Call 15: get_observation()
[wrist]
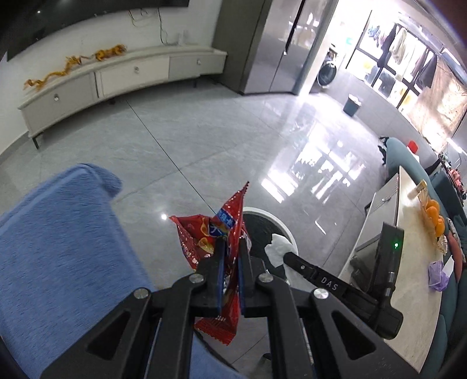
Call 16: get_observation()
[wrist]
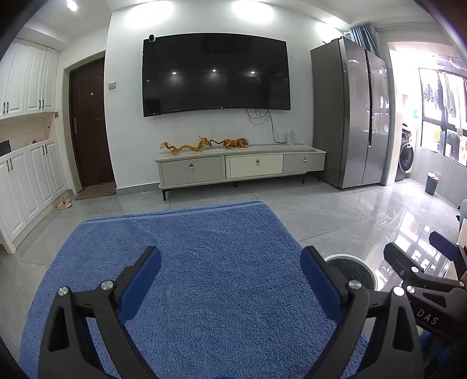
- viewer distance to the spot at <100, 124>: 1860 mm
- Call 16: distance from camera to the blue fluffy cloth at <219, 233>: 398 mm
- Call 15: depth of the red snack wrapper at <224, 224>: 120 mm
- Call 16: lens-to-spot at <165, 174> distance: 1530 mm
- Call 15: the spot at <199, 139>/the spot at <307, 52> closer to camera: The spot at <199, 139>
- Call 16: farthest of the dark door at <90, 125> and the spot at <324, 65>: The dark door at <90, 125>
